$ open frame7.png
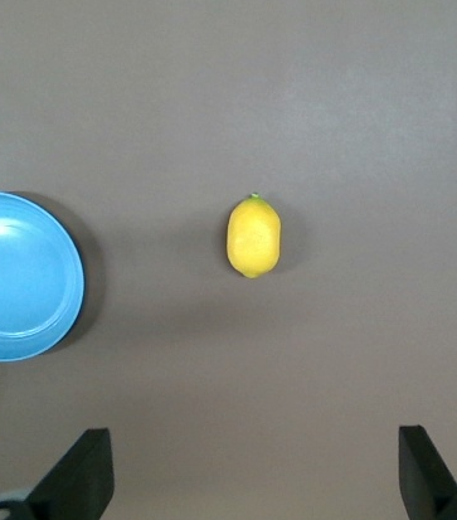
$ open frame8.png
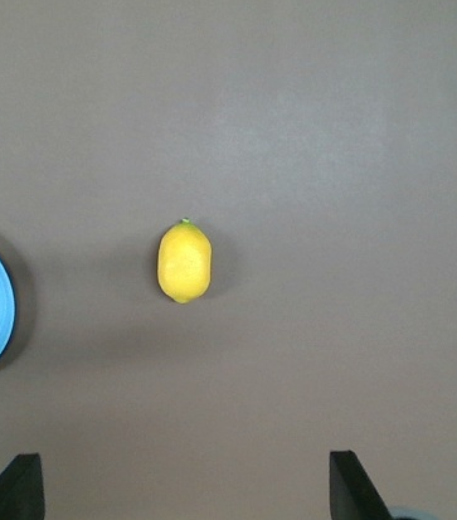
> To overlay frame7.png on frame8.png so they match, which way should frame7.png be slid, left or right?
left
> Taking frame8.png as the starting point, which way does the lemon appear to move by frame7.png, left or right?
right
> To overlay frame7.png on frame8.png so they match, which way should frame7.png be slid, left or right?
left
